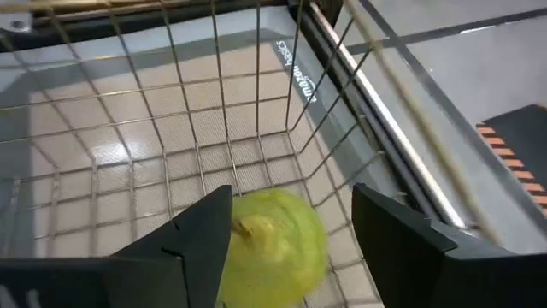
Query: Is the surface at (401, 18) in excess of 0.69 m from the lens? (yes/no)
Result: Yes.
Query: Does the yellow-green pear at (273, 248) appear deeper in the image than the surface at (522, 198)? (yes/no)
Result: No.
Query: Determine the distance from the surface at (449, 99) to the yellow-green pear at (273, 248). [m]
Result: 1.61
Query: Which is the closer of the two, the surface at (449, 99) or the surface at (502, 44)?
Result: surface at (449, 99)
Query: Depth check: is the surface at (89, 42) in front of the surface at (521, 29) from the camera's point of view? (yes/no)
Result: Yes.
Query: What's the distance from my viewpoint to the surface at (415, 177), in m?
Result: 0.24
